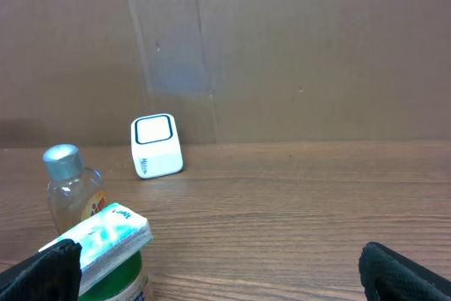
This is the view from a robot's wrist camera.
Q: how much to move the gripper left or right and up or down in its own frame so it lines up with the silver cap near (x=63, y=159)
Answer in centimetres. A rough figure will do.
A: Left: 15 cm and down: 4 cm
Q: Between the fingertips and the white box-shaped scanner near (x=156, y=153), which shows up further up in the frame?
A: The white box-shaped scanner near (x=156, y=153)
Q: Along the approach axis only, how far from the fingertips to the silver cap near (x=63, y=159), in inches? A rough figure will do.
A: 6 in
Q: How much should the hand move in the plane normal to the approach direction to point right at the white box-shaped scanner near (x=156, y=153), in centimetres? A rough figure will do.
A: Left: 13 cm and down: 14 cm
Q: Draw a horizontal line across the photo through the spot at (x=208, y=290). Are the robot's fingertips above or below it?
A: Above
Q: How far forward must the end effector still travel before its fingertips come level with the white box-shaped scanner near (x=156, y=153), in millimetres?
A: 398 mm
